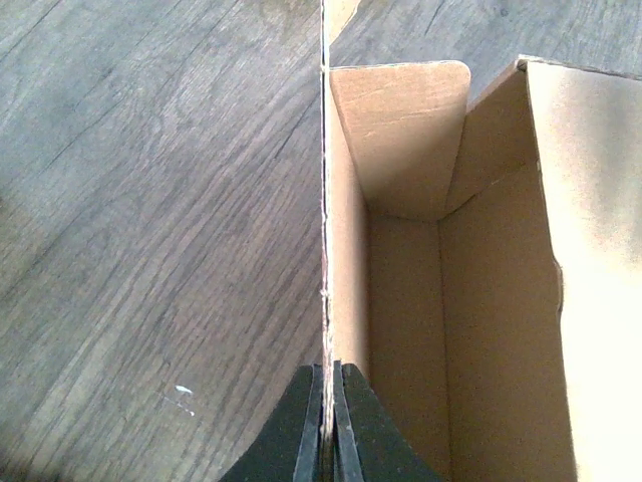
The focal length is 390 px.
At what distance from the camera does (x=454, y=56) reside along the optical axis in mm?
367

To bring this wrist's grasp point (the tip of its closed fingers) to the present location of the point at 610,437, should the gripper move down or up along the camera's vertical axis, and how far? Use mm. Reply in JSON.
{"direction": "down", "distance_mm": 24}

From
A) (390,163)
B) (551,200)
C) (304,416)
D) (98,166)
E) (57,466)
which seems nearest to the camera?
(304,416)

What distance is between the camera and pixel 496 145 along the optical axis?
18.3 cm

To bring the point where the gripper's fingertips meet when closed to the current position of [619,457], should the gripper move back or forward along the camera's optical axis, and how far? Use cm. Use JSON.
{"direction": "forward", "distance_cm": 2.3}

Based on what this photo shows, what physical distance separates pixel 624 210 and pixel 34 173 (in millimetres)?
369

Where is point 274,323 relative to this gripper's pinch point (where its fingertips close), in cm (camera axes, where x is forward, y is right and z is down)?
(19.8, -3.8, 2.4)

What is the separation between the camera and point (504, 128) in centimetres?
17.1

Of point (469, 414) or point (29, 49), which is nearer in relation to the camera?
point (469, 414)

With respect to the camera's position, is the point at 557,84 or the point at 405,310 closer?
the point at 557,84

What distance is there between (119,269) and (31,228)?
7.3 cm

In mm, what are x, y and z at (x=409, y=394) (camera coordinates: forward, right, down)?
(283, 61, 108)

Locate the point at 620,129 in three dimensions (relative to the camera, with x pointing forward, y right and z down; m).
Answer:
(0.144, 0.110, -0.043)

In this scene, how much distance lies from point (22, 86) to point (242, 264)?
0.230m

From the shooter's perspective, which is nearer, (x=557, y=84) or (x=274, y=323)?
(x=557, y=84)

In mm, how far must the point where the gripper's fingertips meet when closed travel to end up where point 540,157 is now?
107

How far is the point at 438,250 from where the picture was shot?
301 millimetres

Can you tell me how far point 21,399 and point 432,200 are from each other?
1.013 feet

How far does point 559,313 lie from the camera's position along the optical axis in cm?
12.7

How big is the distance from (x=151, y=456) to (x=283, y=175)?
0.736 feet

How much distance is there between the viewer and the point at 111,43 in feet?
1.082

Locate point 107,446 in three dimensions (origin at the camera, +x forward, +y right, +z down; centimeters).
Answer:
(26.3, -14.7, 13.6)

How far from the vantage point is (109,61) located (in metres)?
0.326

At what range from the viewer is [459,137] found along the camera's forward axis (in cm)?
19.1

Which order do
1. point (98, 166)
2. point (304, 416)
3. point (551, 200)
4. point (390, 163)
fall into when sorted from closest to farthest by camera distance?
point (304, 416)
point (551, 200)
point (390, 163)
point (98, 166)

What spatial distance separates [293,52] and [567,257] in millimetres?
300

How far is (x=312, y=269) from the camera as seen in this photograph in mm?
306
